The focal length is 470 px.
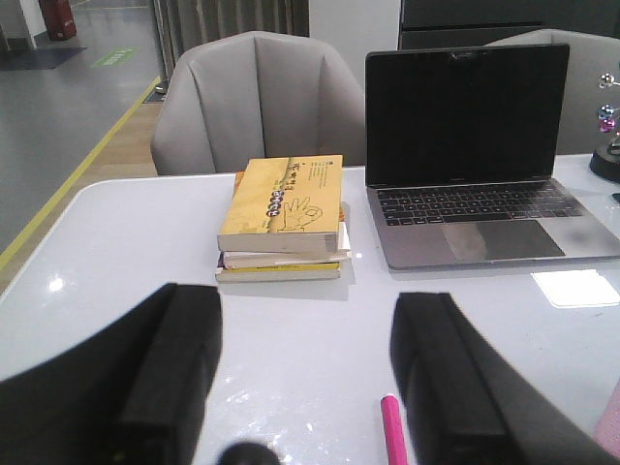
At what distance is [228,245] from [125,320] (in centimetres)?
48.5

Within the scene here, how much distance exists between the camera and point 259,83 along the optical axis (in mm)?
1065

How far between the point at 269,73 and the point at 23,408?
1.046m

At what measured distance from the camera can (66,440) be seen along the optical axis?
63 millimetres

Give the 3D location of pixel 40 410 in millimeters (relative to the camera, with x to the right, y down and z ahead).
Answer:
(-37, 27, 65)

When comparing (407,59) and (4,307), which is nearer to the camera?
(4,307)

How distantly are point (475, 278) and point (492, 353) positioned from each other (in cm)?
51.8

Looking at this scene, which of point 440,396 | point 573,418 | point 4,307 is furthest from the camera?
point 4,307

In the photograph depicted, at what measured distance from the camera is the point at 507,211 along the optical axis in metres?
0.685

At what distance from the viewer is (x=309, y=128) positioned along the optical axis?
1.077 metres

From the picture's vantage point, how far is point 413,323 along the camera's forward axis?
0.323ft

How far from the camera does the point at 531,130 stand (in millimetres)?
742

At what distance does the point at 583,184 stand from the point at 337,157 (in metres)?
0.399

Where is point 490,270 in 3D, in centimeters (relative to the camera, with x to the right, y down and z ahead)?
(22.1, 7.4, 58.6)

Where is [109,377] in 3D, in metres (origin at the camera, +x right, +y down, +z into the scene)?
(-0.031, 0.026, 0.074)

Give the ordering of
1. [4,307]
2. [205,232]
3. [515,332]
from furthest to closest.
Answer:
[205,232] → [4,307] → [515,332]

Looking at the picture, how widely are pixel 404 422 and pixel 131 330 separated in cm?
38.1

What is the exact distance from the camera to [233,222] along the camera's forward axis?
0.587 m

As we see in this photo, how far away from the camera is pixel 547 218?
667 mm

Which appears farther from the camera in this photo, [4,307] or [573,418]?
[4,307]

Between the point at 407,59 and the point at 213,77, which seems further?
the point at 213,77

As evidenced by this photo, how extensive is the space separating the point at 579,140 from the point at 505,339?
26.63 inches

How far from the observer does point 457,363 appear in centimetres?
8.5
